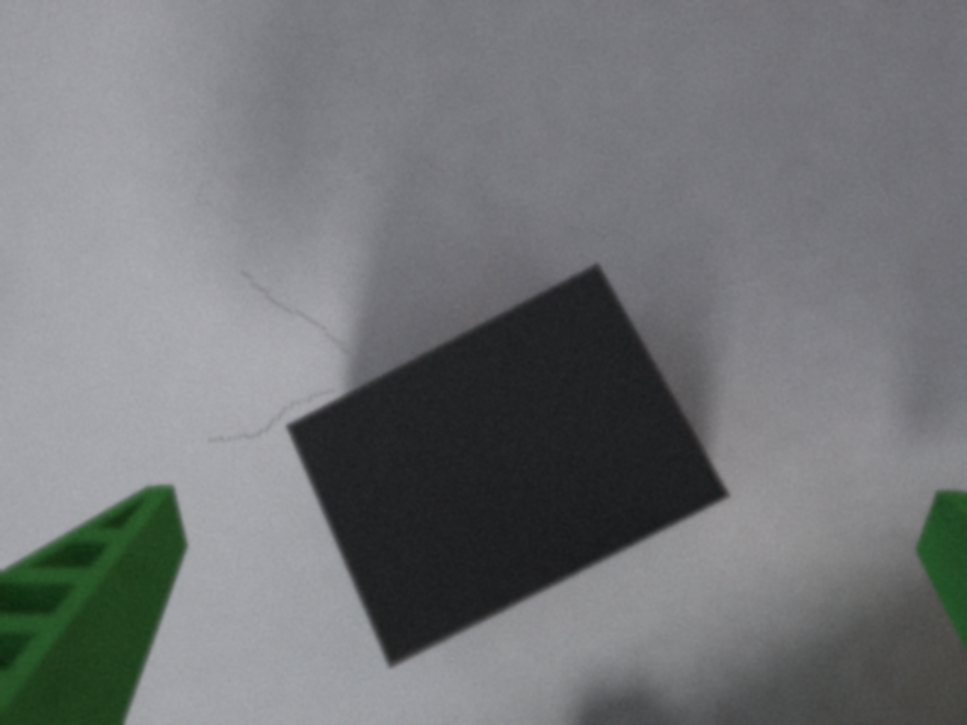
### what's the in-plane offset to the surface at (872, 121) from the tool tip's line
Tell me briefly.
5.7cm to the right and 4.2cm up, roughly.

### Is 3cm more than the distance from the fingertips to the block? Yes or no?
Yes.

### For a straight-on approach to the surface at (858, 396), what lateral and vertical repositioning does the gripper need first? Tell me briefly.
5.0cm to the right and 0.6cm up, then it's aligned.

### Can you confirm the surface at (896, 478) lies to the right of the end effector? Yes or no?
Yes.

